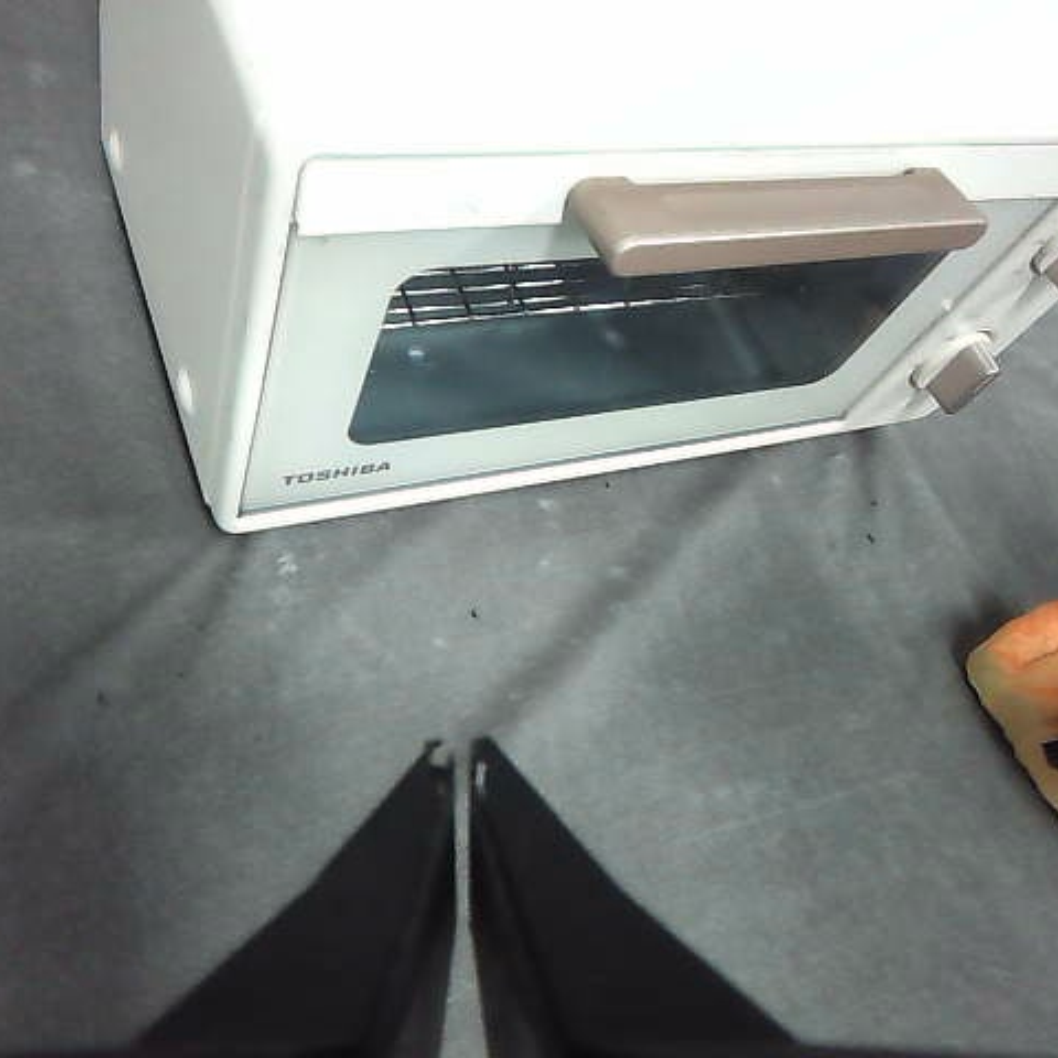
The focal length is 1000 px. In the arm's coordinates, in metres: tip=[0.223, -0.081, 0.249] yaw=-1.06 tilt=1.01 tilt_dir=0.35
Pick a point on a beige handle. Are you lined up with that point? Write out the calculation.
Beige handle: pixel (776, 221)
Going straight down, the gripper lands at: (288, 1039)
Error right in the picture ≈ 0.096 m
Error up in the picture ≈ 0.173 m
Picture right, in the arm's axes = (cos(yaw), sin(yaw)) = (cos(-1.06), sin(-1.06)) = (0.489, -0.872)
Picture up, in the arm's axes = (-sin(yaw), cos(yaw)) = (0.872, 0.489)
Move = error right × picture right + error up × picture up = 0.096 × (0.489, -0.872) + 0.173 × (0.872, 0.489) = (0.198, 0.001) m
New position = tip + move = (0.223, -0.081) + (0.198, 0.001) = (0.421, -0.080) m
Length of the move = √(0.198² + 0.001²) = 0.198 m
Lined up (within 0.02 m)? 0.198 ≥ 0.02, so no
